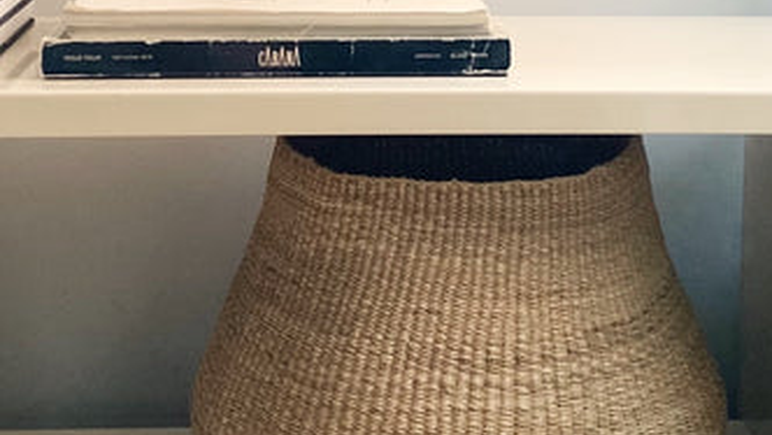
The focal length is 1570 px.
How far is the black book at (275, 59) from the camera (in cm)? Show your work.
Endpoints: (41, 62), (510, 56)
True span ≈ 28.3 cm
Span in the image = √((510 - 41)² + (62 - 56)²) = 469 px
Distance from the camera = focal length · true span / span in the image = 1570 · 28.3 / 469 = 94.7 cm
